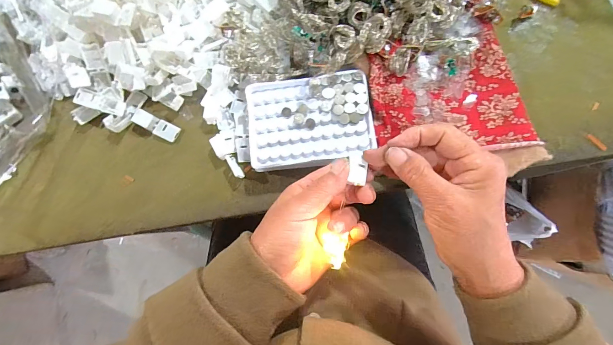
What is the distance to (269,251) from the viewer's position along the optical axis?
22.9 cm

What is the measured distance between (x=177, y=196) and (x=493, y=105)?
36.1 cm

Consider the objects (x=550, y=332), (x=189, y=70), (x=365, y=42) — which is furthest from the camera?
(x=189, y=70)

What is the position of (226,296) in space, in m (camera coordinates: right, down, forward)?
(-0.060, 0.093, 0.227)

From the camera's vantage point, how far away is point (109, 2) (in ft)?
1.093

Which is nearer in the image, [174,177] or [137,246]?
[174,177]

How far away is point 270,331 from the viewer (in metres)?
0.250

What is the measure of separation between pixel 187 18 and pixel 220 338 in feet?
1.099

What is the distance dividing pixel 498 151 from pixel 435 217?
145 mm

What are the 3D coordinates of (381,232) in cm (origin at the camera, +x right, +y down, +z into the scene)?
(13.6, 11.0, 55.0)

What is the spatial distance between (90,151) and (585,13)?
0.595 m

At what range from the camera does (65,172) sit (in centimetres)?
35.7

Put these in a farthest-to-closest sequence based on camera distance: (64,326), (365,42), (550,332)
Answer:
1. (64,326)
2. (365,42)
3. (550,332)

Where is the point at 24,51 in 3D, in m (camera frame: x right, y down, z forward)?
(-0.353, -0.152, 0.378)

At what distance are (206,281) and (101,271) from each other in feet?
3.428

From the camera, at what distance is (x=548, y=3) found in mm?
351

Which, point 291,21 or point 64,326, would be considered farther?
point 64,326

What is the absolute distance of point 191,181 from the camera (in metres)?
0.349

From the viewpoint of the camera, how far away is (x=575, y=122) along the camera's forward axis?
1.075 feet

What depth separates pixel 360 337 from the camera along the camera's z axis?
0.213m

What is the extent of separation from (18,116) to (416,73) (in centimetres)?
46.8

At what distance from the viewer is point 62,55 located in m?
0.345
